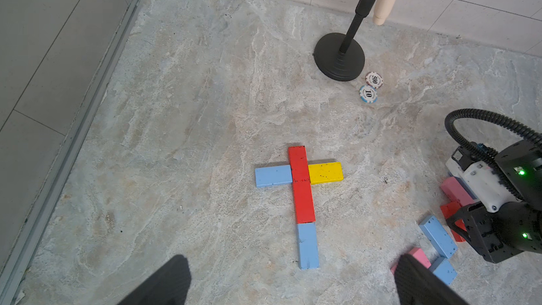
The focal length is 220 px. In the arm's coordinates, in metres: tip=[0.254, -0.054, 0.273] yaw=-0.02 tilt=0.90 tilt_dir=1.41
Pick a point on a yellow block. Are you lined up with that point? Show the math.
Yellow block: at (323, 172)
Going straight down, the gripper lands at: (262, 246)
Offset right in the picture ≈ 0.095 m
Offset up in the picture ≈ 0.105 m
Picture right, in the arm's axes = (cos(yaw), sin(yaw)) = (cos(-0.02), sin(-0.02)) = (1.000, -0.020)
Picture up, in the arm's axes = (-sin(yaw), cos(yaw)) = (0.020, 1.000)
Move = offset right · picture right + offset up · picture up = 0.095 · (1.000, -0.020) + 0.105 · (0.020, 1.000) = (0.097, 0.103) m
Goal = tip + move = (0.254, -0.054) + (0.097, 0.103) = (0.351, 0.049) m
Distance to move = √(0.097² + 0.103²) = 0.141 m
Lined up (within 0.02 m)? 0.141 ≥ 0.02, so no
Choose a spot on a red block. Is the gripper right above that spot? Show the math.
Red block: at (303, 199)
Going straight down, the gripper lands at: (262, 246)
Offset right in the picture ≈ 0.061 m
Offset up in the picture ≈ 0.062 m
Picture right, in the arm's axes = (cos(yaw), sin(yaw)) = (cos(-0.02), sin(-0.02)) = (1.000, -0.020)
Picture up, in the arm's axes = (-sin(yaw), cos(yaw)) = (0.020, 1.000)
Move = offset right · picture right + offset up · picture up = 0.061 · (1.000, -0.020) + 0.062 · (0.020, 1.000) = (0.062, 0.061) m
Goal = tip + move = (0.254, -0.054) + (0.062, 0.061) = (0.316, 0.007) m
Distance to move = √(0.062² + 0.061²) = 0.087 m
Lined up (within 0.02 m)? 0.087 ≥ 0.02, so no
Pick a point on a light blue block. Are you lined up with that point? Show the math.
Light blue block: at (272, 175)
Going straight down, the gripper lands at: (262, 246)
Offset right in the picture ≈ 0.010 m
Offset up in the picture ≈ 0.097 m
Picture right, in the arm's axes = (cos(yaw), sin(yaw)) = (cos(-0.02), sin(-0.02)) = (1.000, -0.020)
Picture up, in the arm's axes = (-sin(yaw), cos(yaw)) = (0.020, 1.000)
Move = offset right · picture right + offset up · picture up = 0.010 · (1.000, -0.020) + 0.097 · (0.020, 1.000) = (0.012, 0.097) m
Goal = tip + move = (0.254, -0.054) + (0.012, 0.097) = (0.266, 0.043) m
Distance to move = √(0.012² + 0.097²) = 0.098 m
Lined up (within 0.02 m)? 0.098 ≥ 0.02, so no
